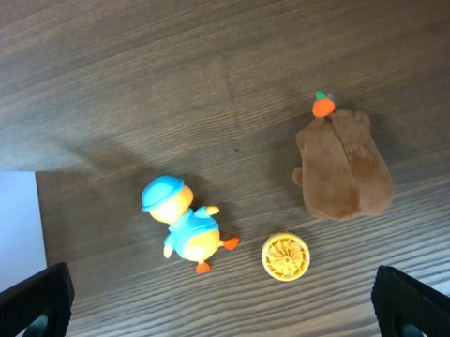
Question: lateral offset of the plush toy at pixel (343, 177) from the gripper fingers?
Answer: right 4.1 inches

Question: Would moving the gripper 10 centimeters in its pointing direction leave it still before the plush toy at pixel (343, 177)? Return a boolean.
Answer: true

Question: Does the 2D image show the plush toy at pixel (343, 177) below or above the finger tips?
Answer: above

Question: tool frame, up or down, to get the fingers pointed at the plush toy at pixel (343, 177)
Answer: down

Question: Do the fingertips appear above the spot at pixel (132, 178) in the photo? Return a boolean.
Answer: false

